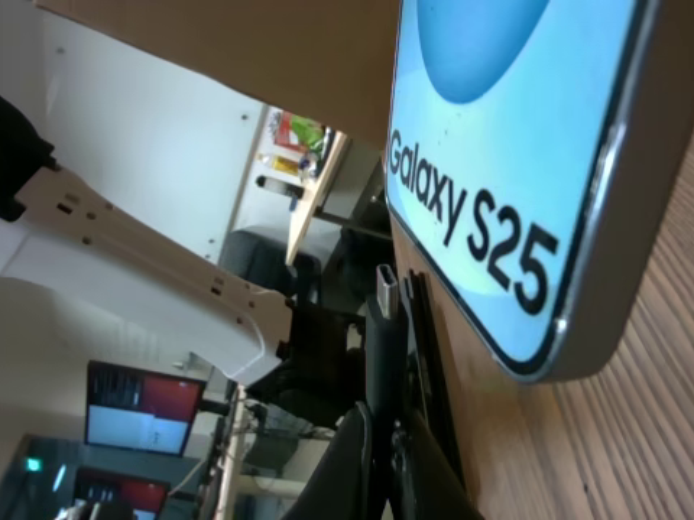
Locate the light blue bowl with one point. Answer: No light blue bowl visible.
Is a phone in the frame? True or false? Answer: True.
